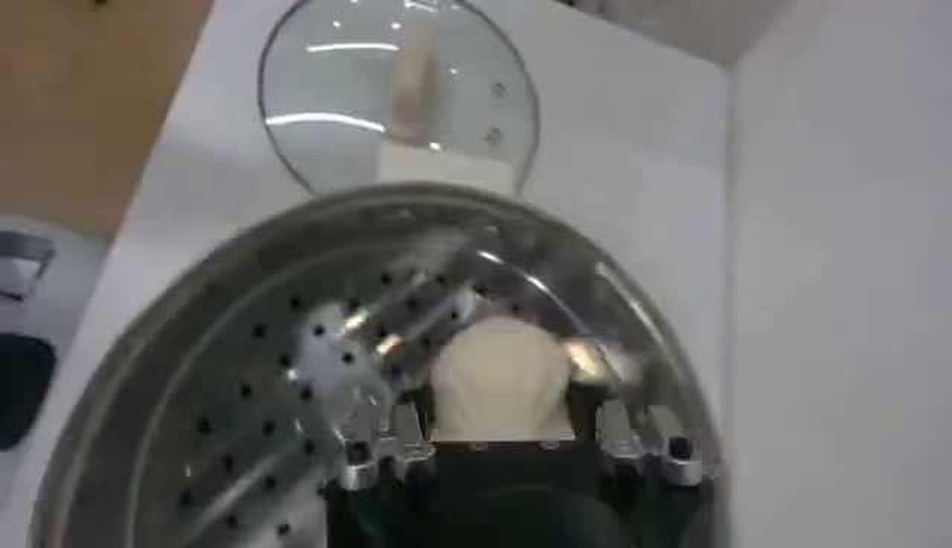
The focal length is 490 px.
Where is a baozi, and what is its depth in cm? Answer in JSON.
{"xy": [502, 384], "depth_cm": 18.8}
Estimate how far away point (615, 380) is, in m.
0.285
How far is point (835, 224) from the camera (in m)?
0.442
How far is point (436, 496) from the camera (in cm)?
11.5
